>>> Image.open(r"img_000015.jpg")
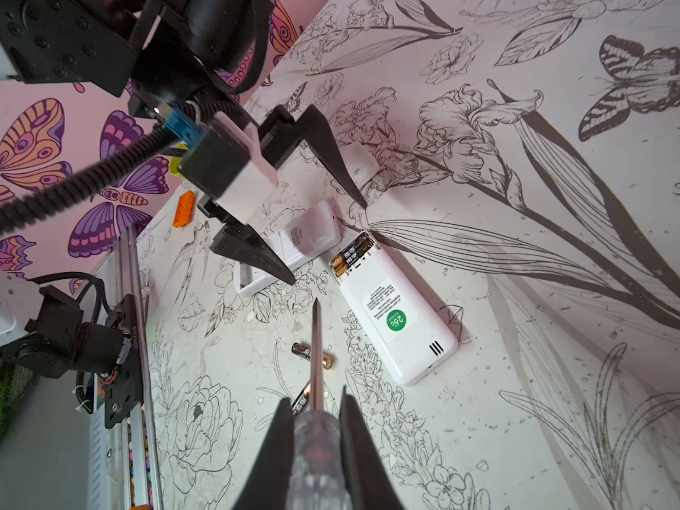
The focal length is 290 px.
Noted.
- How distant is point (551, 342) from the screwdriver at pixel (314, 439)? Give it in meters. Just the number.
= 0.188
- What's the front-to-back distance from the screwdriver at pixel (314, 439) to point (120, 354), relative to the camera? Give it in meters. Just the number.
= 0.336
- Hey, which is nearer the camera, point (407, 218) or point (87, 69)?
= point (87, 69)
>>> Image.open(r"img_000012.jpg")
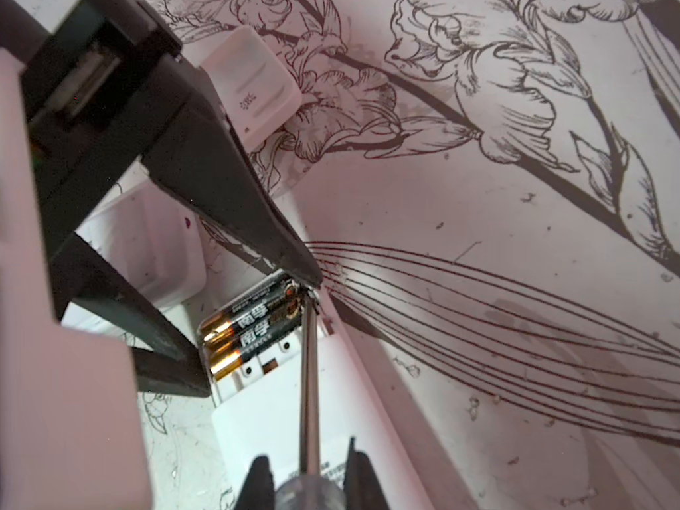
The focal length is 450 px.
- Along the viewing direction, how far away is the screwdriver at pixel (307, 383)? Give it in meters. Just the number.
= 0.123
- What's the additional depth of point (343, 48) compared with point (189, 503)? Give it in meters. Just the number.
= 0.036
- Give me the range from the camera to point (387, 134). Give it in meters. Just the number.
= 0.182
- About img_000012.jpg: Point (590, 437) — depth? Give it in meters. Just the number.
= 0.138
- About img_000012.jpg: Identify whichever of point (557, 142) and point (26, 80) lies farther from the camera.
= point (557, 142)
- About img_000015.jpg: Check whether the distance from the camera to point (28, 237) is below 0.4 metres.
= No.
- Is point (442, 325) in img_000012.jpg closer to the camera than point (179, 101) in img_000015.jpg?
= Yes.
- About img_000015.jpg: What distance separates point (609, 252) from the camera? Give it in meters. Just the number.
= 0.204
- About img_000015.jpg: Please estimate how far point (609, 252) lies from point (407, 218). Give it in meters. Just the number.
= 0.141
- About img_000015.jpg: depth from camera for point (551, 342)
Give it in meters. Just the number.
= 0.200
